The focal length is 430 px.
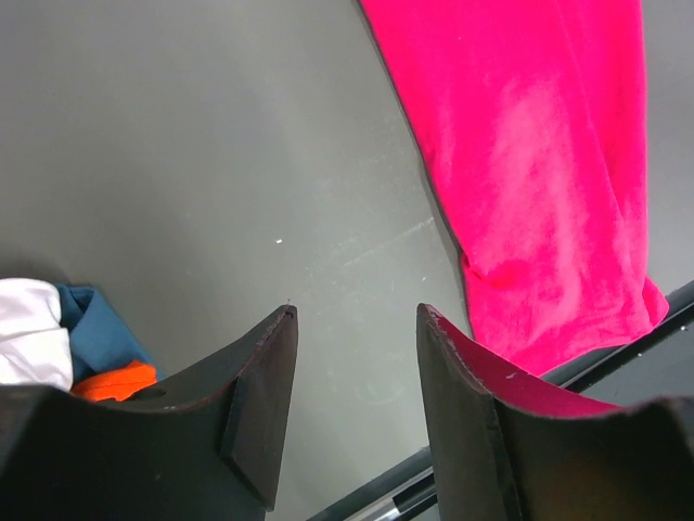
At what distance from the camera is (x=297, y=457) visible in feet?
1.16

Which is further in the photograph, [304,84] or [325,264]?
[325,264]

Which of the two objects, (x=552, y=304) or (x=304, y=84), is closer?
(x=304, y=84)

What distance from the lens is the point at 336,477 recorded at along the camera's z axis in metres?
0.37

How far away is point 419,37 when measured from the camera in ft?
0.97

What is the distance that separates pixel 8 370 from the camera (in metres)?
0.22

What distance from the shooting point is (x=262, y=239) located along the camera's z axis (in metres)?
0.31

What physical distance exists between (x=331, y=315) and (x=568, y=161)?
8.89 inches

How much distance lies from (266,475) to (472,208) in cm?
26.6

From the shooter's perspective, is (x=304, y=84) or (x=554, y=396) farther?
(x=304, y=84)

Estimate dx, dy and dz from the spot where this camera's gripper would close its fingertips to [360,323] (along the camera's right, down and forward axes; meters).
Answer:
(0.005, 0.031, 0.191)

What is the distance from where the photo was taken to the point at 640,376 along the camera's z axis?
41.3 centimetres

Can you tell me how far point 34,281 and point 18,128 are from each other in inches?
3.81

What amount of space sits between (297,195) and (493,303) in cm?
18.1

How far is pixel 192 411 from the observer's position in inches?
2.30

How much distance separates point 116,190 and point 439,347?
26.1cm

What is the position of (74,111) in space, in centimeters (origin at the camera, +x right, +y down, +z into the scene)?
(-17.7, -9.5, 26.7)

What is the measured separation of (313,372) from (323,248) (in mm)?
102

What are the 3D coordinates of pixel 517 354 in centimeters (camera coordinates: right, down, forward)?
(14.5, 8.2, 37.0)

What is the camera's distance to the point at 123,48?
26.6cm

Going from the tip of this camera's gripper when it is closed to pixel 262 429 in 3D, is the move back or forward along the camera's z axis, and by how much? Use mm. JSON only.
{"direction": "back", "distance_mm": 52}

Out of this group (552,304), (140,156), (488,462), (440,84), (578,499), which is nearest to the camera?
(578,499)

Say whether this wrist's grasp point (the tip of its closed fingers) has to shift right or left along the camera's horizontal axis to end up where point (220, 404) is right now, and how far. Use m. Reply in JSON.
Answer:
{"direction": "left", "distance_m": 0.023}

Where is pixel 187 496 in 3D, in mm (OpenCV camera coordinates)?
(-25, 35, 62)

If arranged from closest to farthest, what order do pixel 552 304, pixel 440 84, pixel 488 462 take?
pixel 488 462 < pixel 440 84 < pixel 552 304

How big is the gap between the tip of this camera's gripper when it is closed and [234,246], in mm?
182

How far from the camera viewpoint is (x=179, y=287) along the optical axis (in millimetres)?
304
